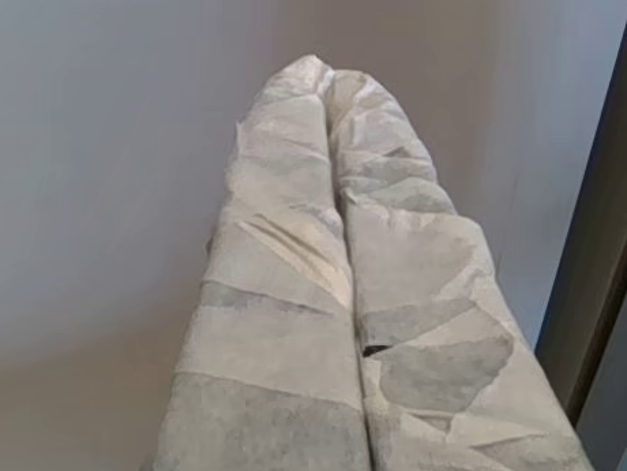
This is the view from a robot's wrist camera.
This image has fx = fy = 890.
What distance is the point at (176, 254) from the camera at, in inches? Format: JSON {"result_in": 18.1}
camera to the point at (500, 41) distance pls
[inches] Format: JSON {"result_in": 20.5}
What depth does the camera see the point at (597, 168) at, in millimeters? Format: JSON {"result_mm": 771}
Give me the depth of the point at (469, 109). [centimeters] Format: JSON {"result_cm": 54.6}
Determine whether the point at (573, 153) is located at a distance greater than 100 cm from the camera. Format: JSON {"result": false}
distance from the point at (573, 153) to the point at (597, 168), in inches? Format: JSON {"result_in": 4.5}
